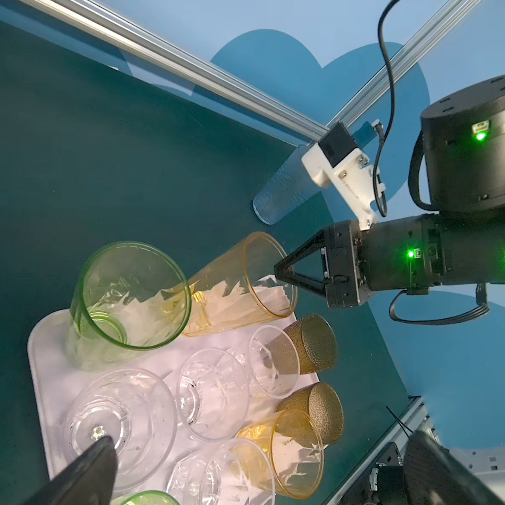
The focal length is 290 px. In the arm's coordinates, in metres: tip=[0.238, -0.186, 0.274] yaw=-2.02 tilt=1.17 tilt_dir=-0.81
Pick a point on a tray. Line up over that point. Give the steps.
Tray: pixel (60, 380)
Going straight down, the gripper lands at: (79, 456)
Error right in the image ~ -0.035 m
Error up in the image ~ 0.057 m
Image right, in the arm's axes = (cos(yaw), sin(yaw)) = (cos(-2.02), sin(-2.02)) = (-0.434, -0.901)
Image up, in the arm's axes = (-sin(yaw), cos(yaw)) = (0.901, -0.434)
Move = error right * image right + error up * image up = -0.035 * (-0.434, -0.901) + 0.057 * (0.901, -0.434) = (0.067, 0.007) m
New position = tip + move = (0.238, -0.186) + (0.067, 0.007) = (0.305, -0.179) m
Distance to move = sqrt(0.067**2 + 0.007**2) = 0.067 m
Lined up to begin with (within 0.02 m)? 0.067 >= 0.02, so no
